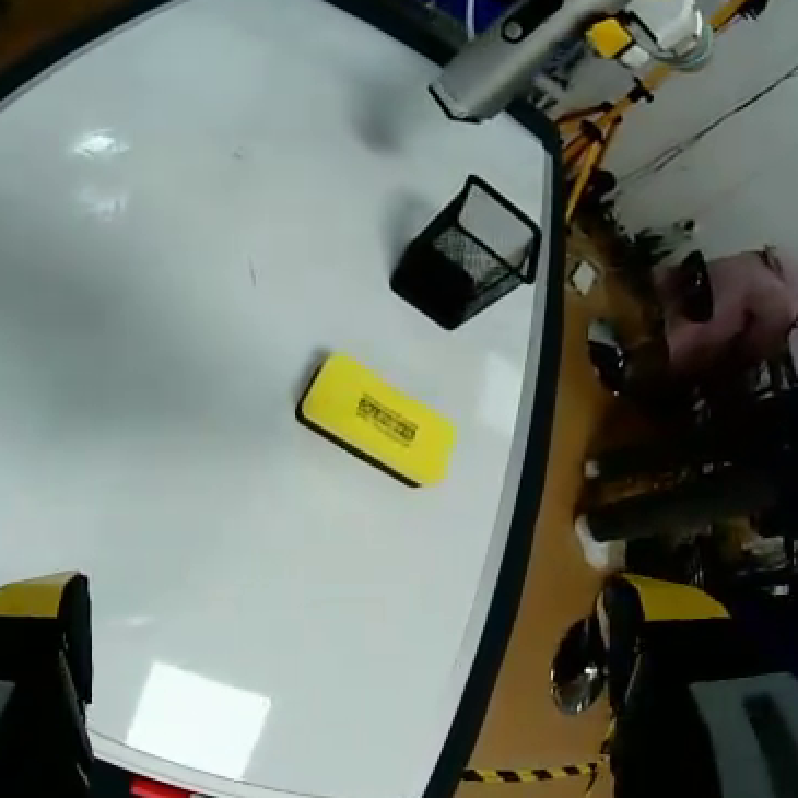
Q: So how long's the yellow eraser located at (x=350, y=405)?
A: approx. 11.0 centimetres
